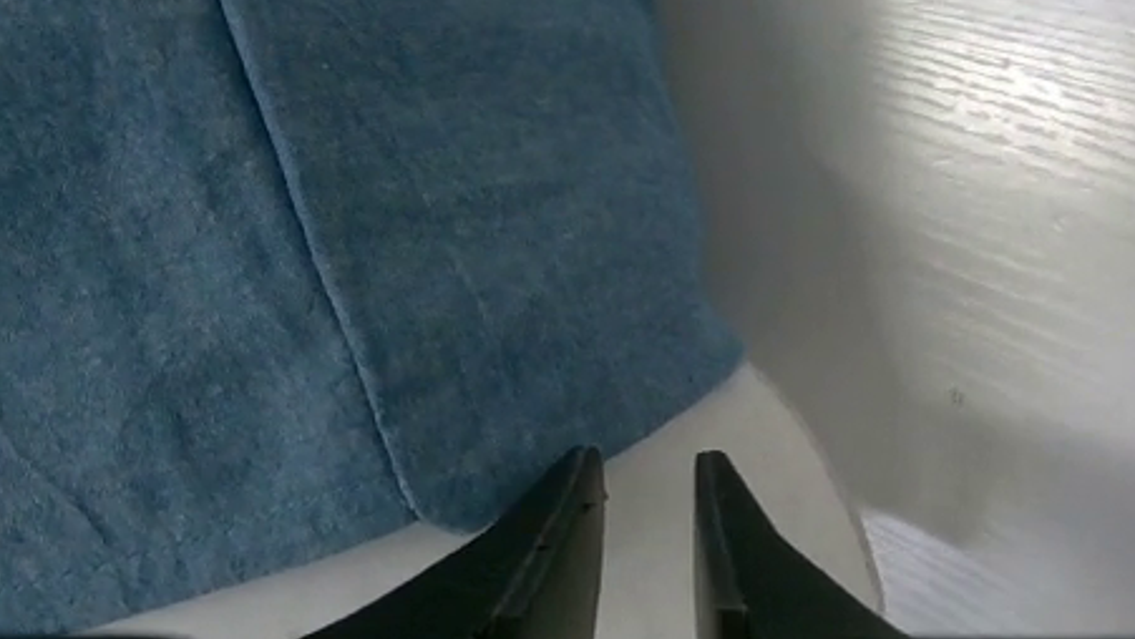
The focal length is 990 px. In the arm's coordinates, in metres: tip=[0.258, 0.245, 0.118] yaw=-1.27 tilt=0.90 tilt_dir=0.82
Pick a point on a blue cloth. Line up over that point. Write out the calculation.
Blue cloth: at (278, 225)
Spot straight below the gripper: (895, 384)
Offset right in the picture ≈ -0.055 m
Offset up in the picture ≈ 0.037 m
Picture right, in the arm's axes = (cos(yaw), sin(yaw)) = (cos(-1.27), sin(-1.27)) = (0.296, -0.955)
Picture up, in the arm's axes = (-sin(yaw), cos(yaw)) = (0.955, 0.296)
Move = offset right × picture right + offset up × picture up = -0.055 × (0.296, -0.955) + 0.037 × (0.955, 0.296) = (0.019, 0.063) m
Target = tip + move = (0.258, 0.245) + (0.019, 0.063) = (0.277, 0.308) m
Length of the move = √(0.019² + 0.063²) = 0.066 m
Lined up to begin with (within 0.02 m)? 0.066 ≥ 0.02, so no
